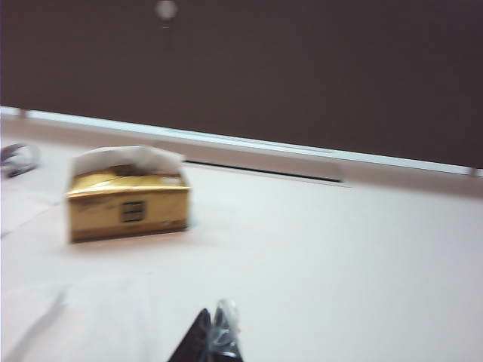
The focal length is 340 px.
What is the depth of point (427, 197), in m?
0.616
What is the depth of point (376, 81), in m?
0.670
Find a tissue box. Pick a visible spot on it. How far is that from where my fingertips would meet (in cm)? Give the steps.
Where the fingertips would meet: at (213, 313), depth ≈ 9.6 cm
Tissue box: at (109, 203), depth ≈ 38.1 cm
Forward = object depth - fingertip depth = 38.1 - 9.6 = 28.5 cm
Right of the fingertips ≈ -14.2 cm
Down from the fingertips ≈ -1.1 cm
Straight-line distance = sqrt(forward^2 + right^2 + down^2) = sqrt(28.5^2 + (-14.2)^2 + (-1.1)^2) = 31.9 cm
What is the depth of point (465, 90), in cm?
66.7
